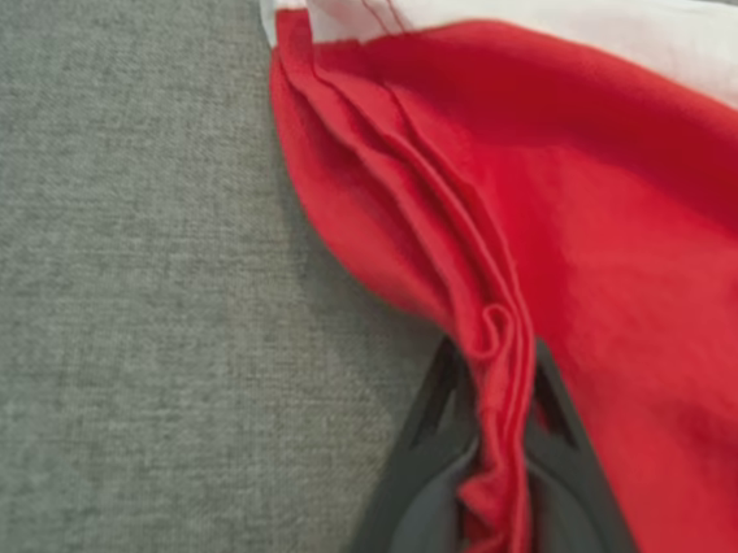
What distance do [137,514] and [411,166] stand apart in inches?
2.96

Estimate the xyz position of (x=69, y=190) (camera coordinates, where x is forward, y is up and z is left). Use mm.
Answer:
(119, 15, 51)

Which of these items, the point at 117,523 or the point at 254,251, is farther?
the point at 254,251

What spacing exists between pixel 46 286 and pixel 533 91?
95mm

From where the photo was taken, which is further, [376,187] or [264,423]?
[376,187]

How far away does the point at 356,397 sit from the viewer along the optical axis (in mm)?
105

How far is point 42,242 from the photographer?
112mm

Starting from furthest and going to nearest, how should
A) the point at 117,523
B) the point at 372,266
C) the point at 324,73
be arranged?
the point at 324,73 → the point at 372,266 → the point at 117,523

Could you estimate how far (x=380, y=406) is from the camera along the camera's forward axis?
105 millimetres

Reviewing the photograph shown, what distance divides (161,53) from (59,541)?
0.096m

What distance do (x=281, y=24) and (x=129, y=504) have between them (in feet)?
0.331

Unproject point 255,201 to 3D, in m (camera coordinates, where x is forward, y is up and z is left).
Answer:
(0.123, 0.014, 0.020)

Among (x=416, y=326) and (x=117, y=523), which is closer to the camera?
(x=117, y=523)

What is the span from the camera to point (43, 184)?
0.118m

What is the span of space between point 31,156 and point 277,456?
0.228 ft

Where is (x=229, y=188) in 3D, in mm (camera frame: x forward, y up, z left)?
(124, 16, 25)

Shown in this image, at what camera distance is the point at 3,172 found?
119mm

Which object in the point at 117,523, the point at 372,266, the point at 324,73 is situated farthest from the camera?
the point at 324,73

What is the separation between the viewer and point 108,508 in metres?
0.092

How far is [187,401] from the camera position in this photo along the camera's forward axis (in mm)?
101

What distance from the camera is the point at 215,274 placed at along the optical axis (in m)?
0.113

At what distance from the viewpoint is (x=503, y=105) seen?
5.21 inches

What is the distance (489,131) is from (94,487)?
3.80 inches
